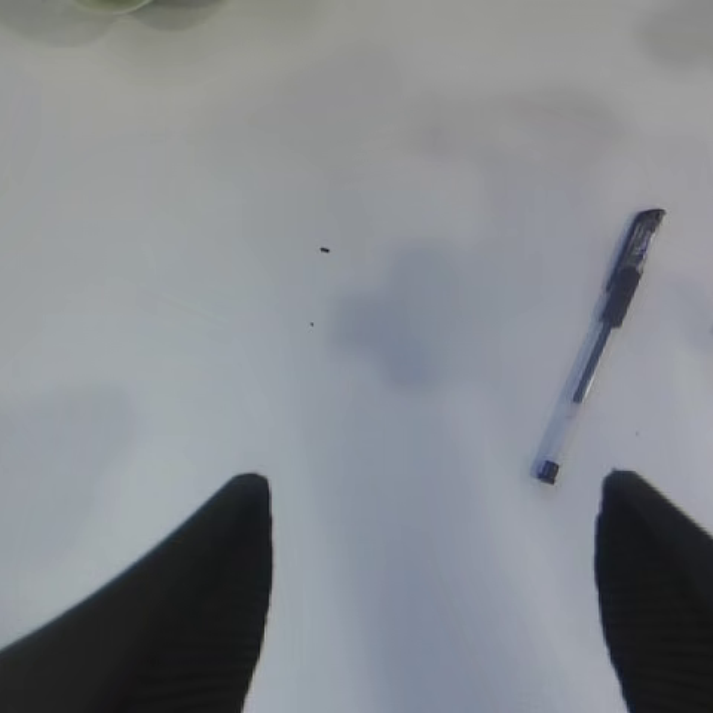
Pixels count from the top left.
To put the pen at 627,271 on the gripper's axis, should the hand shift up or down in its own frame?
Down.
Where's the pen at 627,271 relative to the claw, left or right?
Right.
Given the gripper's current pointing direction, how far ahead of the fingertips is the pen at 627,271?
About 24.2cm.
